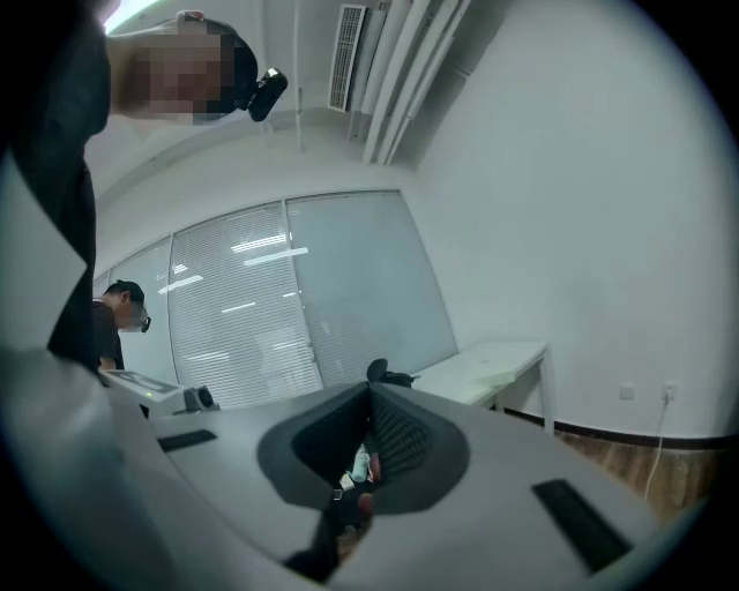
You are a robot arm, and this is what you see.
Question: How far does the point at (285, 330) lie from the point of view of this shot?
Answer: 105.3 centimeters.

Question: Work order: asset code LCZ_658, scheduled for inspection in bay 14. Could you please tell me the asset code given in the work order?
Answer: The asset code in the work order is LCZ_658.

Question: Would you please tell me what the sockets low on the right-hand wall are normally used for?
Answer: They are normally used to supply electrical power to plugged-in devices.

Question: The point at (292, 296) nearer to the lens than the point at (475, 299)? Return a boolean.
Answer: True

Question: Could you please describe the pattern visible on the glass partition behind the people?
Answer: It has thin, closely spaced horizontal lines, like those of window blinds.

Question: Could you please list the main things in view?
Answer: Two people, glass partition, white table, wall sockets, ceiling pipes

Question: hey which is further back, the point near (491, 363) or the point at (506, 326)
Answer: The point at (506, 326).

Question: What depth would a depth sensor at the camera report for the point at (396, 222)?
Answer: 144.3 centimeters.

